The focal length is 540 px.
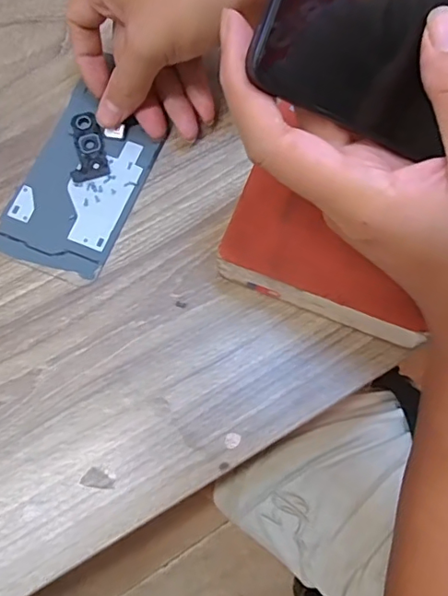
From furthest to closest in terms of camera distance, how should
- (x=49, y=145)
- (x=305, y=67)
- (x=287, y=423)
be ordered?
(x=305, y=67) > (x=49, y=145) > (x=287, y=423)

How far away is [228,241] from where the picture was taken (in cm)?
27.4

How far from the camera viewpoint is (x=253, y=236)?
10.70 inches

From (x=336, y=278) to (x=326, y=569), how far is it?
27.7 centimetres

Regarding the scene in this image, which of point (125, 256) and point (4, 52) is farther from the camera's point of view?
point (4, 52)

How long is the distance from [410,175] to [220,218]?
139 millimetres

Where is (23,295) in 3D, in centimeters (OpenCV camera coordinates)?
(-11.7, -0.3, 31.1)

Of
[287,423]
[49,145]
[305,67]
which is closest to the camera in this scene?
[287,423]

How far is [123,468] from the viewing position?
28.8 centimetres

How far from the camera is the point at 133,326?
1.007 ft

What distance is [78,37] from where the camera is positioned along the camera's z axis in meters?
0.314

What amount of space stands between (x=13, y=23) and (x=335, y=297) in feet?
0.952

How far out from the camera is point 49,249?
0.317 meters

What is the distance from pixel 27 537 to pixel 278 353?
16.0 centimetres

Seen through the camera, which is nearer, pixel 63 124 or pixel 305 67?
pixel 63 124

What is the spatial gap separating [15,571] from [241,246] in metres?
0.197

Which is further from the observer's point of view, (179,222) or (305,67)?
(305,67)

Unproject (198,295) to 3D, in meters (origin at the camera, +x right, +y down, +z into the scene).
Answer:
(-0.015, -0.003, 0.312)

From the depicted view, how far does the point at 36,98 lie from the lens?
0.344 m

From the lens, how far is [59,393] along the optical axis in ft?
0.974

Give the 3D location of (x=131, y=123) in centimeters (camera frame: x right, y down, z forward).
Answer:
(-5.9, -11.2, 33.3)

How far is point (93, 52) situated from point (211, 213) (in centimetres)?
12.4

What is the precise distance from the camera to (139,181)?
1.079 ft
